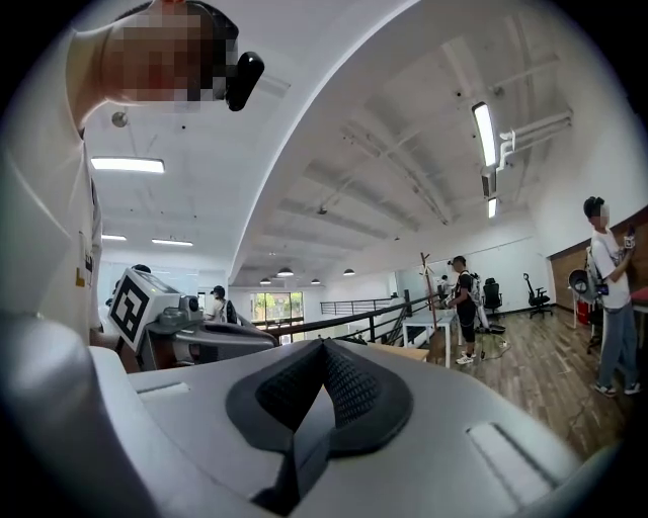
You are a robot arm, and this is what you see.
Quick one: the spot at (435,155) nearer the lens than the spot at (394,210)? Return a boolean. true
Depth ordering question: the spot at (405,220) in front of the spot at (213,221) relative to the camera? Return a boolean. false
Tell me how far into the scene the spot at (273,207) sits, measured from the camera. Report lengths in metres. 1.46 m
